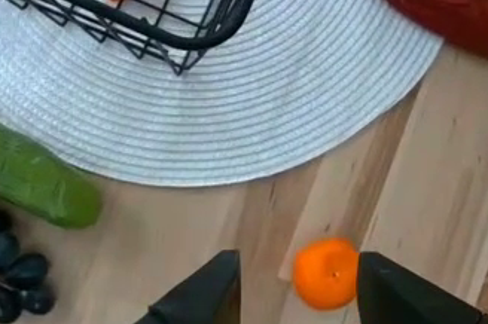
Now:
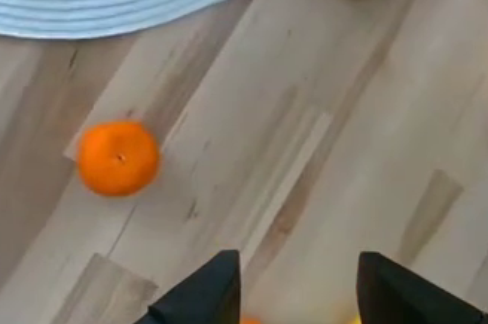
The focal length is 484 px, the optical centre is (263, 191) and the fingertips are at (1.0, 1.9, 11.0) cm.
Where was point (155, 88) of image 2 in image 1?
[344, 201]
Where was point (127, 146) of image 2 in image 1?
[338, 263]
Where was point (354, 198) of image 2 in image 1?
out of view
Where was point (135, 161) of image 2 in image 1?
[348, 275]
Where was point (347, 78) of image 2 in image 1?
out of view
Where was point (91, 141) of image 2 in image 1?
[305, 264]
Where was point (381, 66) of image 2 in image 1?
out of view
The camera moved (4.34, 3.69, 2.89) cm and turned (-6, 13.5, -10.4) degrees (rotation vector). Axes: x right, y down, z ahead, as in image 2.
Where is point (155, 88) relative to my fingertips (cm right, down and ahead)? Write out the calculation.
Match in image 1: (344, 201)
Lens distortion: small
Without the rotation = (344, 201) rotated by (6, -13.5, 10.4) degrees = (231, 154)
Shift in x = 231 - 155 = 76 px
Pixels from centre = 231 - 263 = -32 px
Depth = (focal length · move right - pixels from centre · move ahead) / shift = (484 · 4.34 - (-32) · 2.89) / 76 = (2100.56 - (-92.48)) / 76 = 2193.04 / 76 = 28.9 cm
Right of the camera = (x - centre x) · depth / focal length = (155 - 263) · 28.9 / 484 = -6.4 cm
Down from the camera = (y - centre y) · depth / focal length = (88 - 191) · 28.9 / 484 = -6.2 cm
Offset = (right, down, depth) - fingertips = (-6.4, -6.2, 28.9) - (1.0, 1.9, 11.0) = (-7.4, -8.1, 17.9) cm
Between the fingers? no
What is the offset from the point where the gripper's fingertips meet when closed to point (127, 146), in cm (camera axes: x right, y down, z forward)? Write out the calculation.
Match in image 1: (338, 263)
Lens distortion: small
Without the rotation = (338, 263) rotated by (6, -13.5, 10.4) degrees = (214, 213)
Shift in x = 214 - 127 = 87 px
Pixels from centre = 214 - 263 = -49 px
Depth = (focal length · move right - pixels from centre · move ahead) / shift = (484 · 4.34 - (-49) · 2.89) / 87 = (2100.56 - (-141.61)) / 87 = 2242.17 / 87 = 25.8 cm
Right of the camera = (x - centre x) · depth / focal length = (127 - 263) · 25.8 / 484 = -7.2 cm
Down from the camera = (y - centre y) · depth / focal length = (146 - 191) · 25.8 / 484 = -2.4 cm
Offset = (right, down, depth) - fingertips = (-7.2, -2.4, 25.8) - (1.0, 1.9, 11.0) = (-8.2, -4.3, 14.8) cm
Between the fingers? no
